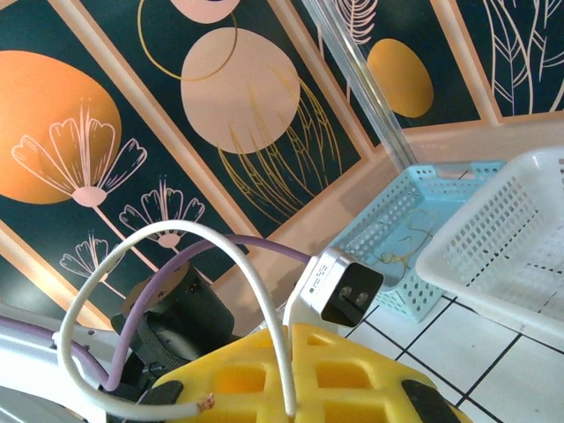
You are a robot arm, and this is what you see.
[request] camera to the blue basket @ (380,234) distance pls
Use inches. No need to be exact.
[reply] It's 27 inches away.
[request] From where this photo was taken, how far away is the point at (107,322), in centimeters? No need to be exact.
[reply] It's 70 centimeters away.
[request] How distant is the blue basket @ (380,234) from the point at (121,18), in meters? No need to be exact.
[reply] Estimated: 0.63 meters.
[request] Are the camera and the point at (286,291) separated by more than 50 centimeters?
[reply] yes
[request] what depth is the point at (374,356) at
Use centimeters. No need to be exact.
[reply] 7 centimeters from the camera.
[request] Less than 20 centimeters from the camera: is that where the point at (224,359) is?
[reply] yes
